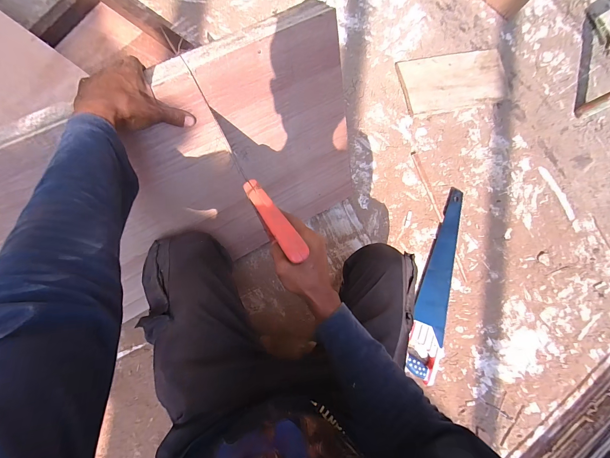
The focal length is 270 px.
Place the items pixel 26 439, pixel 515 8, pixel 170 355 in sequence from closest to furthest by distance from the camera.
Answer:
1. pixel 26 439
2. pixel 170 355
3. pixel 515 8

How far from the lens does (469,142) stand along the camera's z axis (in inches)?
34.01

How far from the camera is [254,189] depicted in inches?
14.32

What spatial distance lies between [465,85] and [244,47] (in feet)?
2.426

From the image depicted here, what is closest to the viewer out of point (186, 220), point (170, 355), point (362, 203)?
point (170, 355)

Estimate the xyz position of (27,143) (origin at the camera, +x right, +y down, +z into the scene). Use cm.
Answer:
(-34.1, -10.5, 33.6)

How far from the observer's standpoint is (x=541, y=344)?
0.848 metres

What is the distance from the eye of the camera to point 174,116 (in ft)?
1.244

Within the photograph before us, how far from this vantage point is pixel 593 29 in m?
0.970

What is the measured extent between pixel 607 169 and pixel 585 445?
0.881 metres

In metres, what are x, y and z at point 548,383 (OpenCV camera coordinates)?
(0.741, 0.472, 0.837)

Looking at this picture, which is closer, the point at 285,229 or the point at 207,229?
the point at 285,229

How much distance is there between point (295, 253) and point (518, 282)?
86.0cm

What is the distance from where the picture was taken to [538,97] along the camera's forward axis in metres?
0.909

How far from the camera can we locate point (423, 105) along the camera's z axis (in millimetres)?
814

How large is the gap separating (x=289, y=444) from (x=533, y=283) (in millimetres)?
921

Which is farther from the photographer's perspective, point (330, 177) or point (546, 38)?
point (546, 38)

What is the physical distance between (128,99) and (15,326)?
0.858 ft

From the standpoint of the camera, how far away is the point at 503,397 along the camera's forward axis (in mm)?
809

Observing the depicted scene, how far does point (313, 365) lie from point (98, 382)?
0.329m

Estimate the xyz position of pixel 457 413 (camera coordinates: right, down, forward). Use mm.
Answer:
(432, 522, 777)

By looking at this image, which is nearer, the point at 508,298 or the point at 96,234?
the point at 96,234

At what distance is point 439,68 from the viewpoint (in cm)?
82.9
